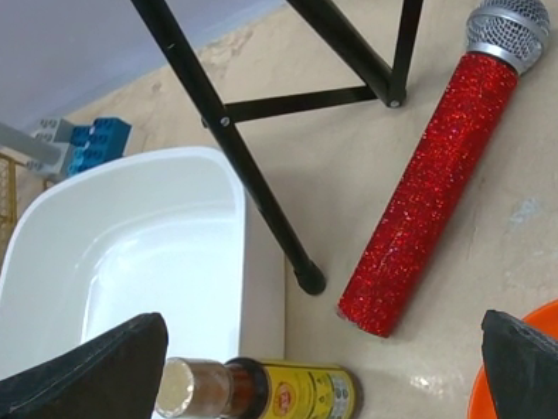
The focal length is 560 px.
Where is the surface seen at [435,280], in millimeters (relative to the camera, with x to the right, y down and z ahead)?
(101, 46, 351)

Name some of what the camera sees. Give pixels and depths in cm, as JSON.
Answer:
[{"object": "small sauce bottle", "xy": [286, 394], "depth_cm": 29.0}]

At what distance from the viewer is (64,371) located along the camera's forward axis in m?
0.101

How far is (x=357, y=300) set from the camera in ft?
1.110

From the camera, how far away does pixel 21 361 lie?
0.493 m

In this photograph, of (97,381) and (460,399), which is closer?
(97,381)

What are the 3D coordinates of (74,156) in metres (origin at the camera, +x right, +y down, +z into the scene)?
(-0.199, -0.050, 0.567)

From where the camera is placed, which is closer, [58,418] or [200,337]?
[58,418]

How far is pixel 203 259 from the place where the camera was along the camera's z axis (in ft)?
1.559

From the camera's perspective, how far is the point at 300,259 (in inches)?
14.64

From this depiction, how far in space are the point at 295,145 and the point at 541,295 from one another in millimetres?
228

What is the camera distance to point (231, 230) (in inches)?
18.32

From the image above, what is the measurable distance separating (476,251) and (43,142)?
0.422 metres

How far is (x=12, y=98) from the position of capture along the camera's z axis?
2.350 ft

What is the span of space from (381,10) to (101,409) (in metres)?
0.412

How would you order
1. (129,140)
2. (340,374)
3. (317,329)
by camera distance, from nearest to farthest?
(340,374)
(317,329)
(129,140)

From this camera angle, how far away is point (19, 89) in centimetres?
70.2

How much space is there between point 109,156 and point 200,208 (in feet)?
0.418
